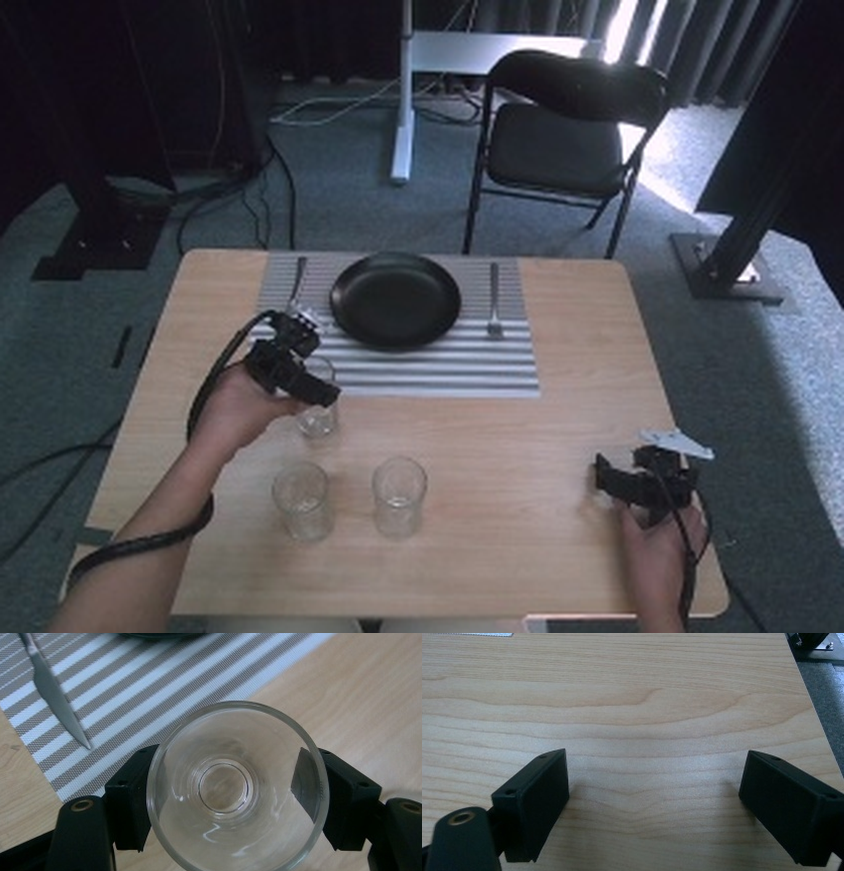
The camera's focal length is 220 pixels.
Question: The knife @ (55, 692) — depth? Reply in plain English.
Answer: Seen from the camera, the knife @ (55, 692) lies at a depth of 219 mm.

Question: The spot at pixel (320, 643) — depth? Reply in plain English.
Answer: Seen from the camera, the spot at pixel (320, 643) lies at a depth of 223 mm.

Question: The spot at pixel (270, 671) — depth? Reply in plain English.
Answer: Seen from the camera, the spot at pixel (270, 671) lies at a depth of 219 mm.

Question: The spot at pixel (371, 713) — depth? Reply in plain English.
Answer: Seen from the camera, the spot at pixel (371, 713) lies at a depth of 211 mm.

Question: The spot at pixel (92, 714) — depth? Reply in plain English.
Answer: Seen from the camera, the spot at pixel (92, 714) lies at a depth of 217 mm.

